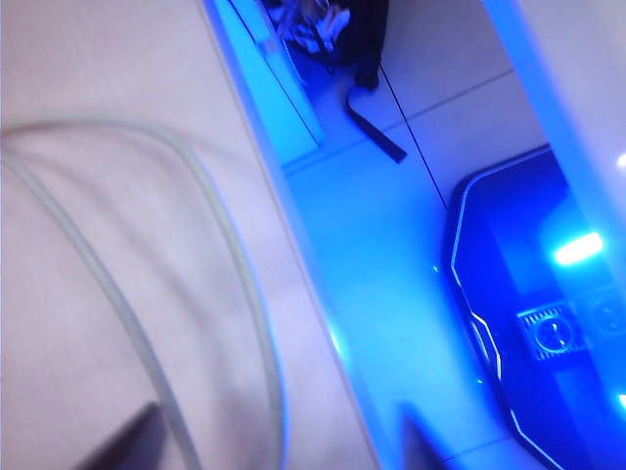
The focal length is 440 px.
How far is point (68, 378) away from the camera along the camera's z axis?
0.131 meters

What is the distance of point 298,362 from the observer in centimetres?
11.9

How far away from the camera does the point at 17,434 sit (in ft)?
0.434

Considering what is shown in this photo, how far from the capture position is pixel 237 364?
122mm

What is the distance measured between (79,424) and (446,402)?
0.787 meters

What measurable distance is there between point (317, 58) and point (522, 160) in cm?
41.4

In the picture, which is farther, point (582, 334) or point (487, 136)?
point (487, 136)

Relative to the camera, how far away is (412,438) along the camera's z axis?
8.4 centimetres

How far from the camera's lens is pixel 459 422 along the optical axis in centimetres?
81.1

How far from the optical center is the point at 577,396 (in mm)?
668

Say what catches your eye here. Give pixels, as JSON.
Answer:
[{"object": "cable", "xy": [240, 265]}]

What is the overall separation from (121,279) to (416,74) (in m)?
0.830

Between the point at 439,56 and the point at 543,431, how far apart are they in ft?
2.235

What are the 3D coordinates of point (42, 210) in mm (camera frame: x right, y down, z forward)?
(-87, -8, 140)

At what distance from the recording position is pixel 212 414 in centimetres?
12.1

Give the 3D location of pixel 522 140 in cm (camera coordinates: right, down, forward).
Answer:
(36.0, -17.1, 79.8)

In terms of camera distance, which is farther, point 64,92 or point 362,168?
point 362,168

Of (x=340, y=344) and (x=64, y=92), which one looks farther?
(x=64, y=92)
